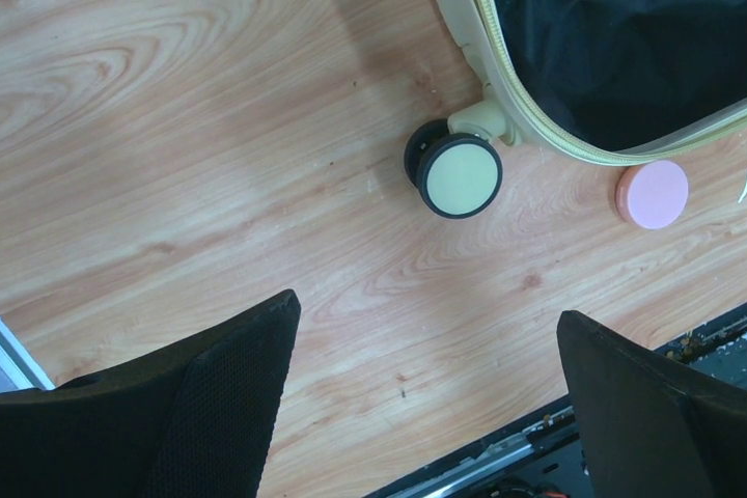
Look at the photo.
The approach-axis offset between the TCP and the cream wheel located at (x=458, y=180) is 0.132 m.
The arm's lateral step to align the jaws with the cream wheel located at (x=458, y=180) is 0.016 m to the right.
